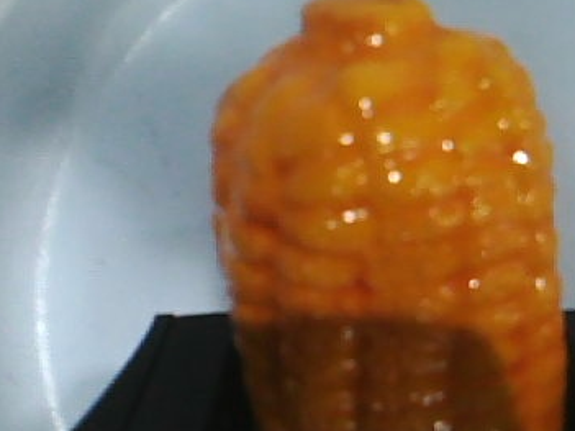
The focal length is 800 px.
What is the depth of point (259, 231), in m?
0.092
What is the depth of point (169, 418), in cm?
8.8
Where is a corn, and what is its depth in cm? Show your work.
Position in the image: (384, 187)
Endpoints: (231, 292), (556, 268)
Span in the image = √((556 - 231)² + (292 - 268)²) = 326 px
True span ≈ 3.9 cm
Distance from the camera = focal length · true span / span in the image = 800 · 3.9 / 326 = 9.6 cm
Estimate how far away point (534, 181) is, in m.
0.094
